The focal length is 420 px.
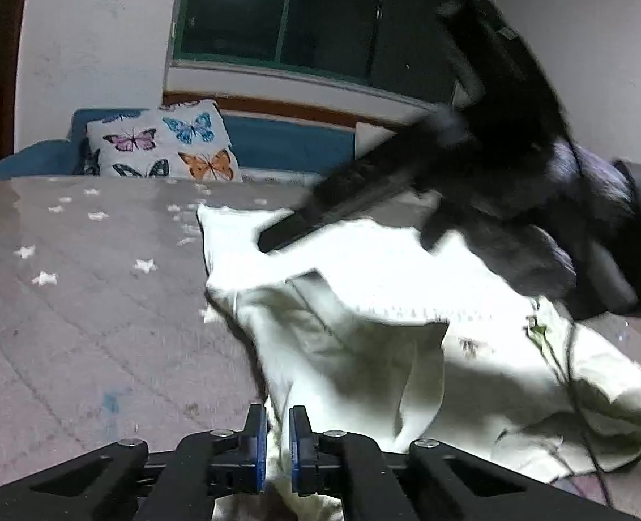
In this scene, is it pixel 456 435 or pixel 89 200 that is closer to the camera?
pixel 456 435

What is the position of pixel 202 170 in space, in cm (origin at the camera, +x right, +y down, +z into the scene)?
(-47.3, -37.5, 165.5)

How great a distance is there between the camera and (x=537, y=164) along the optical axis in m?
0.178

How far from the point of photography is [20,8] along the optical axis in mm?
1429

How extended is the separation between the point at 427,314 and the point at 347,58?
283.0 cm

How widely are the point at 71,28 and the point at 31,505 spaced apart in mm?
2271

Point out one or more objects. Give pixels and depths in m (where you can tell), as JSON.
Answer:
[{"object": "butterfly pillow", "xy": [166, 141], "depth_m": 1.619}, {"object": "grey star-patterned table", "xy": [47, 340], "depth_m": 0.226}, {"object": "pale cream garment", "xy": [359, 345]}]

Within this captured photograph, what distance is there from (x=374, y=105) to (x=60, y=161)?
2.038 meters

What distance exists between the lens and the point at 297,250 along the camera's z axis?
449mm

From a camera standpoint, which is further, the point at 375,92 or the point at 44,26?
the point at 375,92

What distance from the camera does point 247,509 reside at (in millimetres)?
152

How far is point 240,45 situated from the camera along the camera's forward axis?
252.2 centimetres

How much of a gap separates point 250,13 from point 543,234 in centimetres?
285.5

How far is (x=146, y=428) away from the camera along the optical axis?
0.185 meters

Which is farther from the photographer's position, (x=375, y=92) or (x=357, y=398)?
(x=375, y=92)

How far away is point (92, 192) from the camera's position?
541 mm

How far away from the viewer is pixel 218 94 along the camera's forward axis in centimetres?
231.0

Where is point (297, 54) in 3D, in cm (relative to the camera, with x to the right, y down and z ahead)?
(-13.0, -142.4, 266.0)
